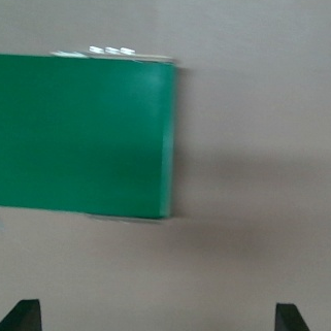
How much more forward travel do the fingers need to be level with the belt at (10, 131)?
22 cm more.

If the end effector should aim straight at the belt at (10, 131), what in-plane move is needed?
Shift 16 cm to the left and 7 cm up.

